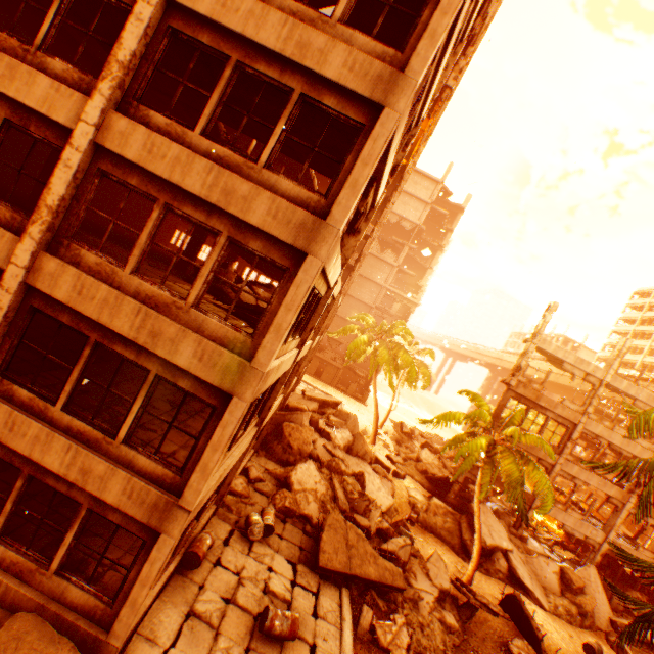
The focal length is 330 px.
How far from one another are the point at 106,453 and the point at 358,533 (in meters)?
9.97

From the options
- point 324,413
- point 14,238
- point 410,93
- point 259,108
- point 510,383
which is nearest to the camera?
point 410,93

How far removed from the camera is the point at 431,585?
1366cm

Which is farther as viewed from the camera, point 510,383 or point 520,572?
point 510,383

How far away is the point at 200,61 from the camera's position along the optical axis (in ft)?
26.8

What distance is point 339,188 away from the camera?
6.14 meters

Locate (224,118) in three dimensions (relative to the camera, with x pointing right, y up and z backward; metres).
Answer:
(-3.37, 6.85, -10.73)

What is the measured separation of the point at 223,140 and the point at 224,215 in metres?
9.64

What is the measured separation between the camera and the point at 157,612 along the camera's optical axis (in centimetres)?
758

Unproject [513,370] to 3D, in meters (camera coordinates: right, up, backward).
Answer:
(12.07, -2.81, -21.16)

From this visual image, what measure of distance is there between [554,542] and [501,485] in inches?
354

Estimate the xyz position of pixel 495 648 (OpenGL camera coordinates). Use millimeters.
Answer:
(6655, -12723, -12945)

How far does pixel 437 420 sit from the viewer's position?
17312 mm

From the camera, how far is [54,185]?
6.20m

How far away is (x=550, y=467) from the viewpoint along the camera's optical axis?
21078mm

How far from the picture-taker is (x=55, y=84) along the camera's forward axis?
246 inches

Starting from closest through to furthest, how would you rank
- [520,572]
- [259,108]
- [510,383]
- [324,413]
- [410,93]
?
1. [410,93]
2. [259,108]
3. [520,572]
4. [510,383]
5. [324,413]

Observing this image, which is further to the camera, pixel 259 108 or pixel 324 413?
pixel 324 413

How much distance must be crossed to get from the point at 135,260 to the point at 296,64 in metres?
4.77

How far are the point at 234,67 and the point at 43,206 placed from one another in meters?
4.49

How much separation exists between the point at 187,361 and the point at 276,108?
22.5 ft

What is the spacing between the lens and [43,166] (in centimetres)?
1531
